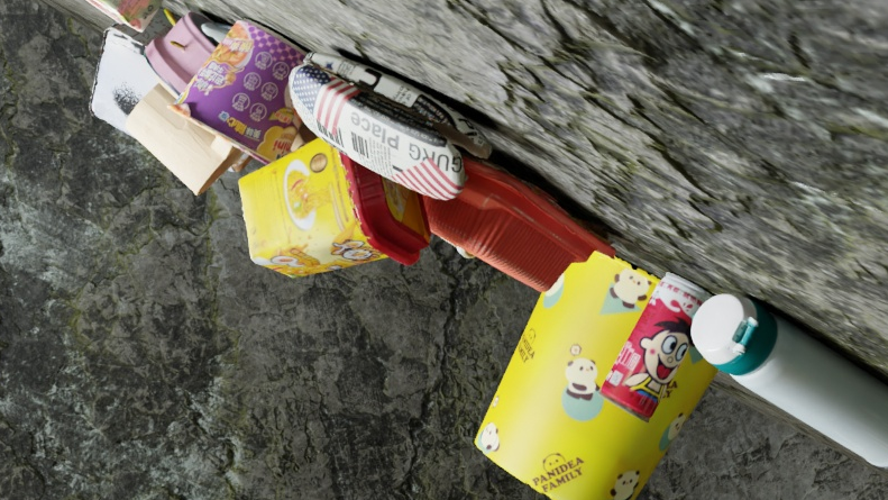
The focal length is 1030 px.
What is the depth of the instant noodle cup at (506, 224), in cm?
91.0
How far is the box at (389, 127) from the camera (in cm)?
72.7
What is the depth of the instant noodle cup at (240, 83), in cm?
87.0
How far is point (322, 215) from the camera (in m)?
0.773
